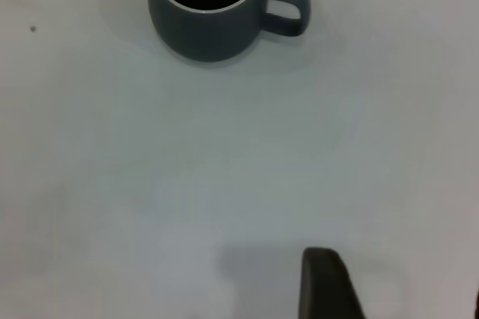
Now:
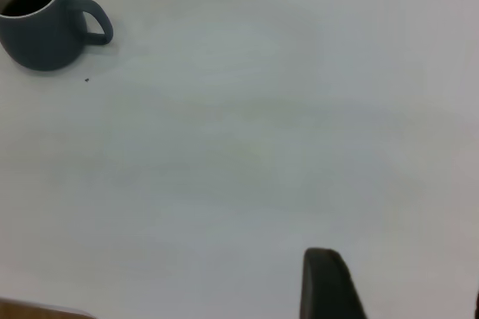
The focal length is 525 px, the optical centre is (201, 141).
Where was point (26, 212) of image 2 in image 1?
out of view
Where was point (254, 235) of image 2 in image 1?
[223, 276]
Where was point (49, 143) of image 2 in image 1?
out of view
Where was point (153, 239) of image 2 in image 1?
[100, 265]
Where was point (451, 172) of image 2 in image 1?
[476, 225]
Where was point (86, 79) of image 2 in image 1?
[36, 29]
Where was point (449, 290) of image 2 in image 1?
out of view
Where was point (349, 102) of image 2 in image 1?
[371, 111]
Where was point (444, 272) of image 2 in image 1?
out of view
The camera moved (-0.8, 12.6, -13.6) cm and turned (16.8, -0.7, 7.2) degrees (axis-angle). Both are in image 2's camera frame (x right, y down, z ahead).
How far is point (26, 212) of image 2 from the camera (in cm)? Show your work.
Same point in image 1: out of view, so can't triangulate
Depth by eye ≈ 52.1 cm
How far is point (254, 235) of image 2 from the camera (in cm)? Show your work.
Same point in image 1: (223, 276)
Lens distortion: small
Without the rotation = (223, 276) rotated by (-16.8, 0.7, -7.2) degrees = (262, 454)
Shift in y = 454 - 235 = 219 px
Pixels from centre = 454 - 141 = 313 px
Depth = (focal length × move down - pixels from centre × move ahead) / shift = (525 × 12.6 - 313 × (-13.6)) / 219 = (6615 - (-4256.8)) / 219 = 10871.8 / 219 = 49.6 cm
